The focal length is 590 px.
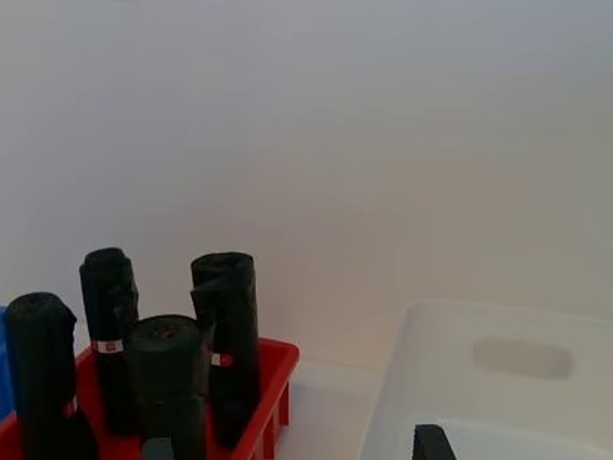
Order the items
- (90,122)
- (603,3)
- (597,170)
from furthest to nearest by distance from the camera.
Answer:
(90,122) > (597,170) > (603,3)

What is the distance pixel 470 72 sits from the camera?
492 mm

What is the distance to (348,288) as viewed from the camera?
581mm

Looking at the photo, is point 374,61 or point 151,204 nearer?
point 374,61

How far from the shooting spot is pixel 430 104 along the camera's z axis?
50.8 centimetres

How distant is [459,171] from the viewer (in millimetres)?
518

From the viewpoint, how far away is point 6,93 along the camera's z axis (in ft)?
2.00

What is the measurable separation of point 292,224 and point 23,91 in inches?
12.37

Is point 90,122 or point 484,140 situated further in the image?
point 90,122

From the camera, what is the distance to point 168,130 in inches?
22.71

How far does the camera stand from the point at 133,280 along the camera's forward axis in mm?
457

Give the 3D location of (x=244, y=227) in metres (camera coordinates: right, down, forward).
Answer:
(-0.062, -0.002, 0.588)

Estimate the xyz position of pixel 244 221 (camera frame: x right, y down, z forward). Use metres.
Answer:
(-0.062, -0.008, 0.587)

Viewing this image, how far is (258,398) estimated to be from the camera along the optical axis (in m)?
0.46

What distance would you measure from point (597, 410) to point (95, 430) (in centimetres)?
41.0

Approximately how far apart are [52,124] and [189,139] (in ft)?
0.51

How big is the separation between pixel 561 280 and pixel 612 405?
11.3 centimetres

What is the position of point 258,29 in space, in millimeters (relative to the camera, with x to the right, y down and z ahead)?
(-43, -177, 527)

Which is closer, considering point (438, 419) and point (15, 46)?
point (438, 419)

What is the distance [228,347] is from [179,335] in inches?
4.43

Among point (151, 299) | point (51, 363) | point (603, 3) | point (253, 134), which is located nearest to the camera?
point (51, 363)

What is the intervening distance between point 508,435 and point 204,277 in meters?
0.29

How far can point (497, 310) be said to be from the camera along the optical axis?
47.8 cm
